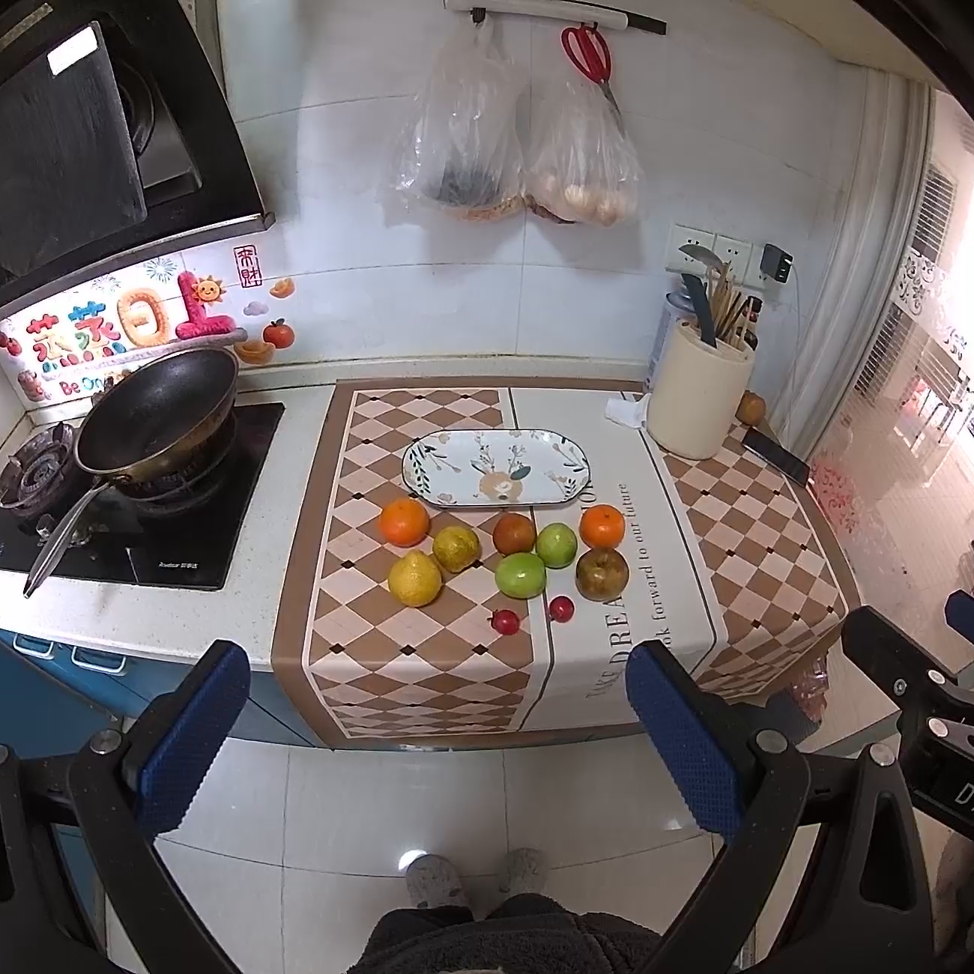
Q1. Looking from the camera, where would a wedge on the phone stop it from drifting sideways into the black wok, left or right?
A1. Left.

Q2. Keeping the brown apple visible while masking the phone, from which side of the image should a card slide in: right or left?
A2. Right.

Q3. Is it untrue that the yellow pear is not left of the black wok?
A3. No.

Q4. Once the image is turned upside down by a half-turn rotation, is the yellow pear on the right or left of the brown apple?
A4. Right.

